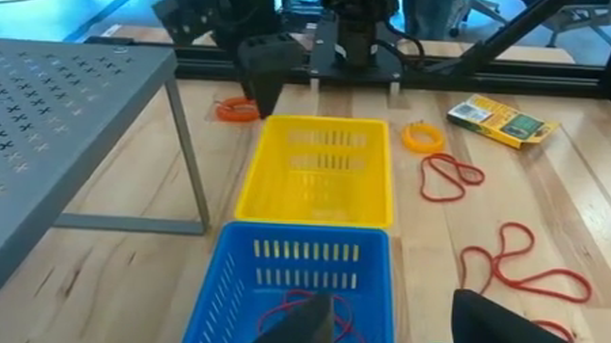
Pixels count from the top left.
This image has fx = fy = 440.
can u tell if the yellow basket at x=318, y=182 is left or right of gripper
My answer: left.
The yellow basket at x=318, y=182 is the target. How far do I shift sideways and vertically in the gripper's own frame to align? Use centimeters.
Go 5.1 cm left and 4.6 cm down.
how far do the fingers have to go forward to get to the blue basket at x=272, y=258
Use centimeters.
19.6 cm in the pointing direction.
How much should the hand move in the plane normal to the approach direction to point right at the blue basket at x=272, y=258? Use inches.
It's 2.9 in left and 2.8 in down.
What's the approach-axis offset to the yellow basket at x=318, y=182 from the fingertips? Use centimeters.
33.2 cm forward.
